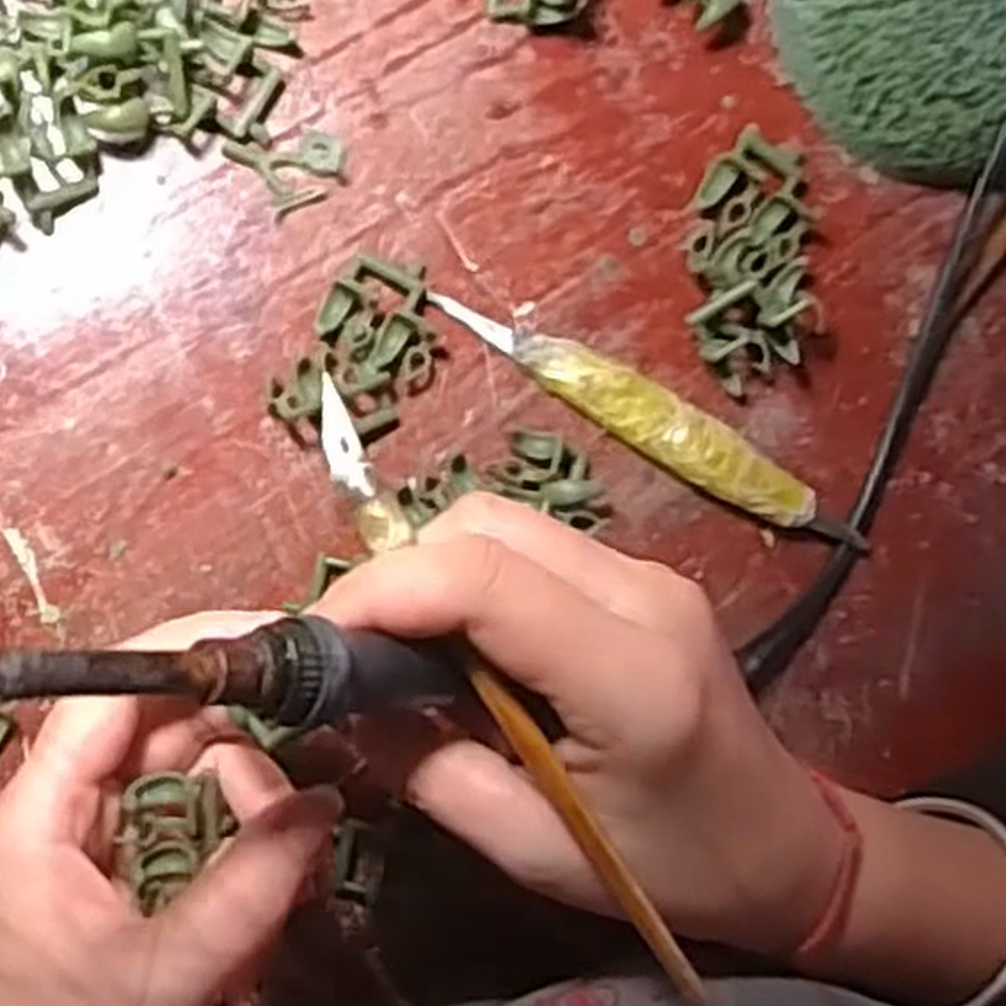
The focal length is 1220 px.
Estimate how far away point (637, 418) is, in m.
0.355
